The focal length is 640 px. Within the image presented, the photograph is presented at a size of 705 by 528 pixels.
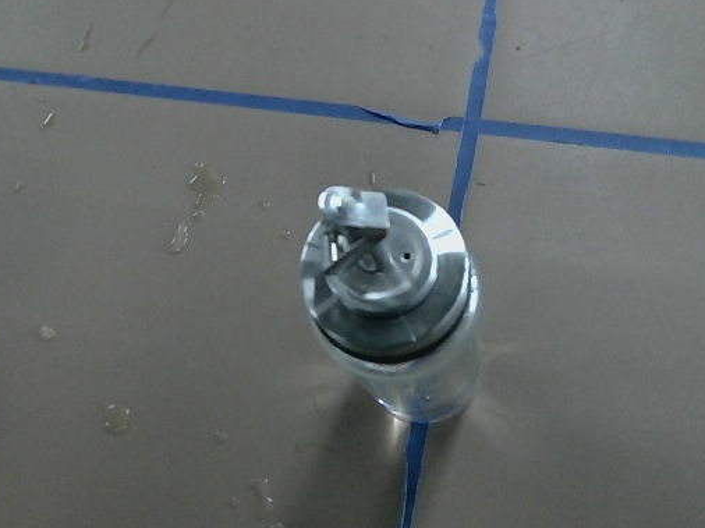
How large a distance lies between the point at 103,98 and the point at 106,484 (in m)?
0.243

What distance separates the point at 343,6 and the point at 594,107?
0.177 metres

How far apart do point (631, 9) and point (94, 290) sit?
14.66 inches

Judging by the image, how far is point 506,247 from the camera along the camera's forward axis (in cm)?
35.8

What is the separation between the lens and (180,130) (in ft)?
1.365

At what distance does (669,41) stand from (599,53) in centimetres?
4.3

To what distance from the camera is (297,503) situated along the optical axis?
33.4 centimetres

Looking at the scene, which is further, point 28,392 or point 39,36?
point 39,36

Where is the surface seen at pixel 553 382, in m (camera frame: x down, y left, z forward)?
(0.062, -0.105, 0.332)

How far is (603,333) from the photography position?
336mm

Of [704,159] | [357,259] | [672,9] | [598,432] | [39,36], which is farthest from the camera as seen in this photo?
[39,36]

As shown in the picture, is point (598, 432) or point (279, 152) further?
point (279, 152)

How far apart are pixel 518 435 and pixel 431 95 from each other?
207 millimetres

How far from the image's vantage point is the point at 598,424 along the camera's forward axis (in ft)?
1.059

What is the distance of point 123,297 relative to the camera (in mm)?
385

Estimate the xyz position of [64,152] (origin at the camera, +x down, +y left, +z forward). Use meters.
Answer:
(-0.072, 0.185, 0.424)

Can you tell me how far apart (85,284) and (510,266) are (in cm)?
24.9

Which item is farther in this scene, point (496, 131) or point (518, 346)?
point (496, 131)

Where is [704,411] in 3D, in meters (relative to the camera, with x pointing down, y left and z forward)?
(0.074, -0.177, 0.317)

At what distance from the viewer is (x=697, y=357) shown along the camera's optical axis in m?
0.325

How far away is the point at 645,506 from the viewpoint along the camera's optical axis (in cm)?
30.8

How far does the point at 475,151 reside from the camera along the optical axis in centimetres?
38.0

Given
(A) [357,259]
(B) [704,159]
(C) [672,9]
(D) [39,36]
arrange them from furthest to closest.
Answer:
(D) [39,36]
(C) [672,9]
(B) [704,159]
(A) [357,259]
